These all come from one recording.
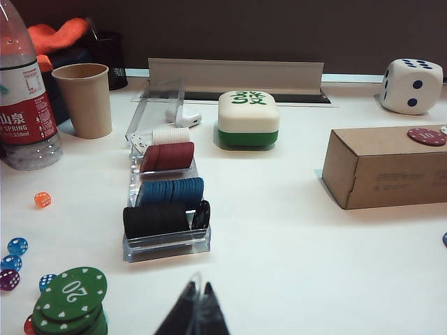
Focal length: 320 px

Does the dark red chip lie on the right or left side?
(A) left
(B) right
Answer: B
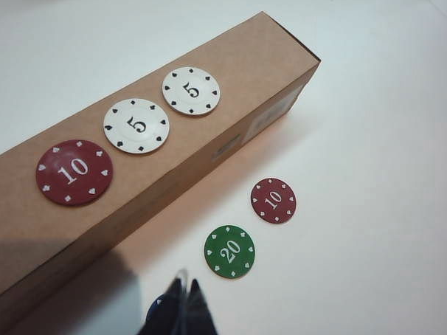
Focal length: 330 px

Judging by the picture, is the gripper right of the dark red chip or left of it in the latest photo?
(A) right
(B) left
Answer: A
